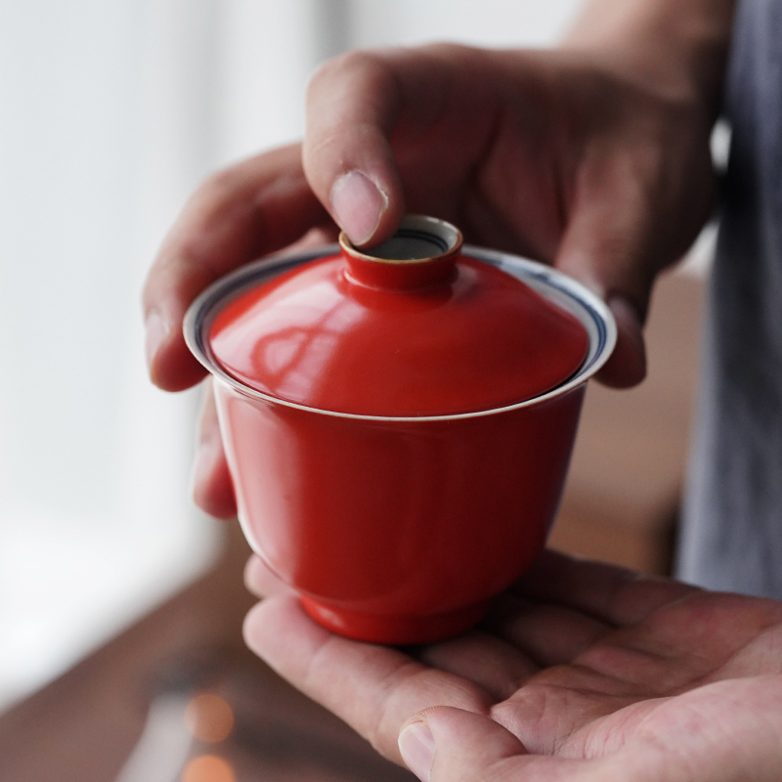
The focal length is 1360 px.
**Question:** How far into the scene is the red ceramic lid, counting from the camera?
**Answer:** 0.285 meters.

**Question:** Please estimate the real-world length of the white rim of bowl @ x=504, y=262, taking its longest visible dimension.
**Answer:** 0.101 meters.

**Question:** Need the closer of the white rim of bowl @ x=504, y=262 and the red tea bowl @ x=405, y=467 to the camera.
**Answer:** The red tea bowl.

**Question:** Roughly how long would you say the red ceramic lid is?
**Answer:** 0.079 meters.

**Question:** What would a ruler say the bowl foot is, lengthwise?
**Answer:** 0.041 meters.

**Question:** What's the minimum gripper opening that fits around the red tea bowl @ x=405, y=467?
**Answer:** 0.090 meters.

